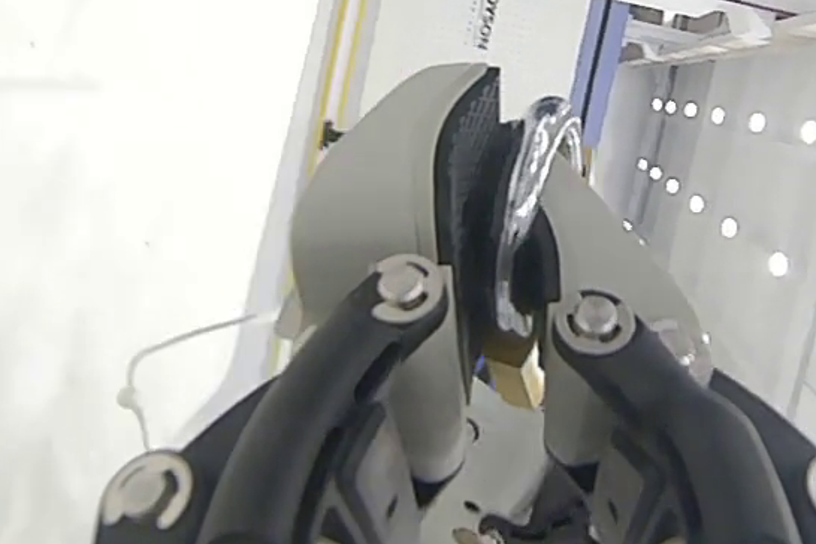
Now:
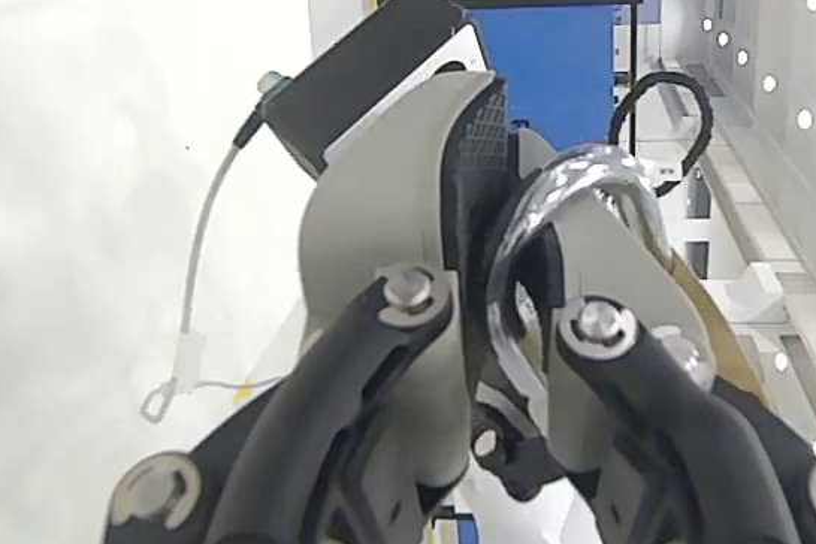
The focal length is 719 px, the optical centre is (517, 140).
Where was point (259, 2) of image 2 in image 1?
[249, 119]
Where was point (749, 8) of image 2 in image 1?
[668, 220]
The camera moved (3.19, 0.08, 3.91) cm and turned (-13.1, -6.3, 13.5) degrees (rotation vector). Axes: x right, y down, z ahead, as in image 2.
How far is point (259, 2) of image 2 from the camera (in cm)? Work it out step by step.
In image 1: (249, 119)
Lens distortion: small
Without the rotation = (249, 119) rotated by (13.1, 6.3, -13.5) degrees = (314, 10)
Disparity in x = 314 - 259 = 55 px
Pixels from centre = 314 - 517 = -203 px
Depth = (focal length * move right - pixels from centre * move ahead) / disparity = (719 * 3.19 - (-203) * 3.91) / 55 = (2293.61 - (-793.73)) / 55 = 3087.34 / 55 = 56.1 cm
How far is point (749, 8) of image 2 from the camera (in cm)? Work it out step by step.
In image 1: (668, 220)
Lens distortion: small
Without the rotation = (668, 220) rotated by (13.1, 6.3, -13.5) degrees = (749, 8)
Disparity in x = 749 - 749 = 0 px, too small to triangulate
Estimated depth ~ 1145.8 cm
